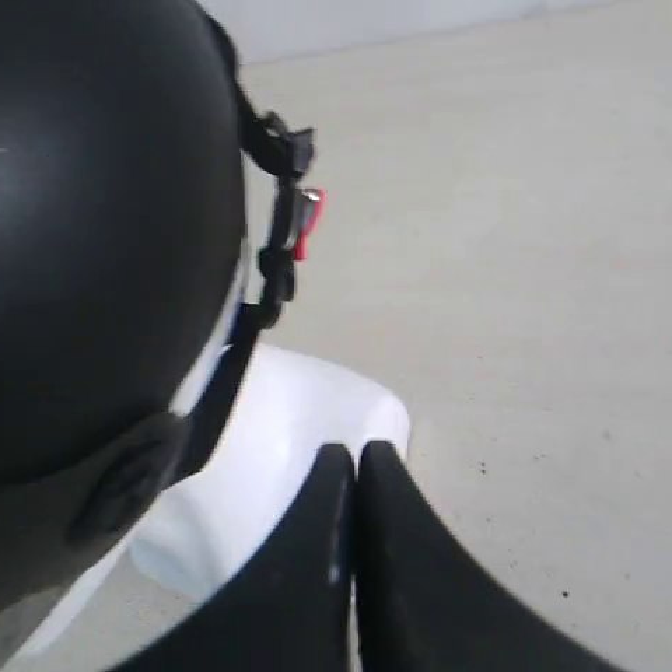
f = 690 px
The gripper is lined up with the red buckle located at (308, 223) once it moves 2 cm left and 1 cm up.
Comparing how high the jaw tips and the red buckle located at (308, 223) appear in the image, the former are lower.
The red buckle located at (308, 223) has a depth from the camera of 27 cm.
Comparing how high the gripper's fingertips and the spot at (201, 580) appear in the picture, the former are higher.
